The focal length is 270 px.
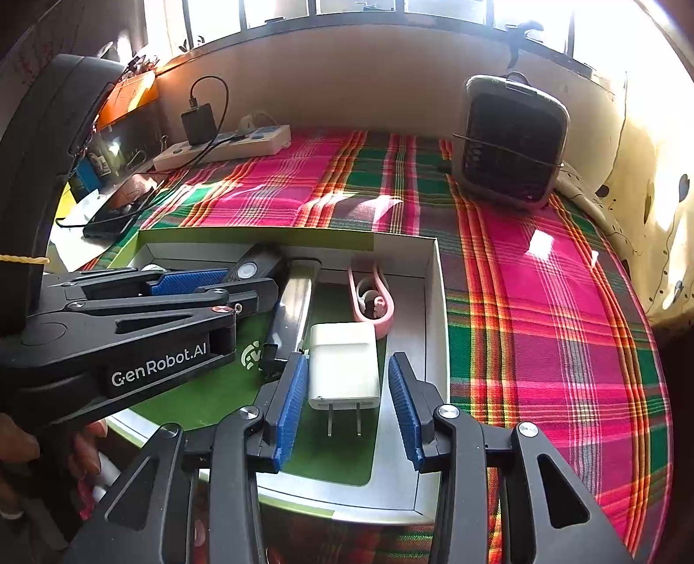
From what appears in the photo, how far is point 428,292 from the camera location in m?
0.160

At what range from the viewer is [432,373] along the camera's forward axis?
12.6cm

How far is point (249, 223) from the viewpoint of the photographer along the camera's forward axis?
0.236 m

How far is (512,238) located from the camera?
0.710 ft

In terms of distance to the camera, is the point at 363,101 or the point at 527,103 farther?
the point at 363,101

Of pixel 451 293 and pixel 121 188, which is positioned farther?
pixel 121 188

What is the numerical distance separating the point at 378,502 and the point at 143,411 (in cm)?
14.4

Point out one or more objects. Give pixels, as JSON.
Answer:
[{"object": "window", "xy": [356, 3]}]

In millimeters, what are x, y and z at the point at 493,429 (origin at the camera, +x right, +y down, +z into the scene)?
(48, 47, 70)

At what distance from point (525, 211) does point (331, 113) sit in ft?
1.128

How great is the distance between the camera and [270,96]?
398 mm

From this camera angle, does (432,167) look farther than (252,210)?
Yes

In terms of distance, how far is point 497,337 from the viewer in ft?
0.493

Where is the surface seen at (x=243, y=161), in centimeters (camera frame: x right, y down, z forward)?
(-14.8, -17.4, 34.6)

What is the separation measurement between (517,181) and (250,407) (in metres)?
0.288

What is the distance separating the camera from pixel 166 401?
0.411ft

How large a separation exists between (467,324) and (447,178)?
0.206m

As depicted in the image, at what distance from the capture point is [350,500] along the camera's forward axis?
0.095 meters
